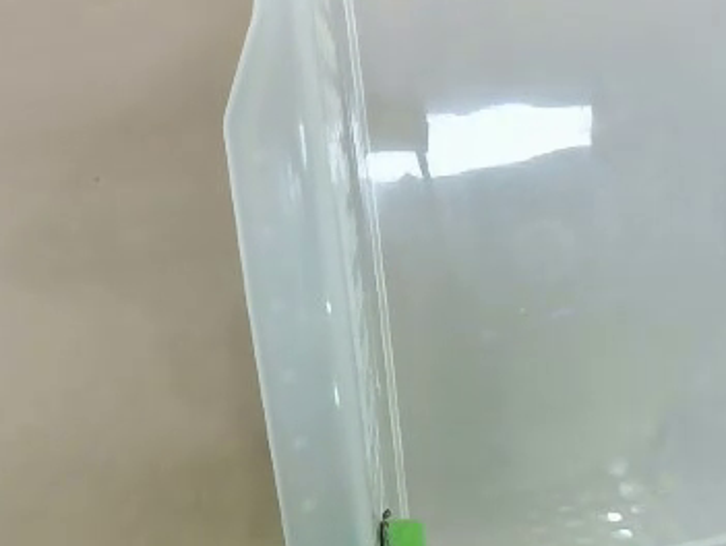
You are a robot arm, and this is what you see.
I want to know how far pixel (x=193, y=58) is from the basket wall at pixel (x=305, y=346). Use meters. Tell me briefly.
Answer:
About 0.113 meters.
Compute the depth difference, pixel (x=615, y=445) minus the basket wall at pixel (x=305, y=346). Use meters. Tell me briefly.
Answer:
By about 0.094 meters.
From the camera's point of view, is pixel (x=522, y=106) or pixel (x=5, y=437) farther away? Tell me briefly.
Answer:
That's pixel (x=5, y=437).
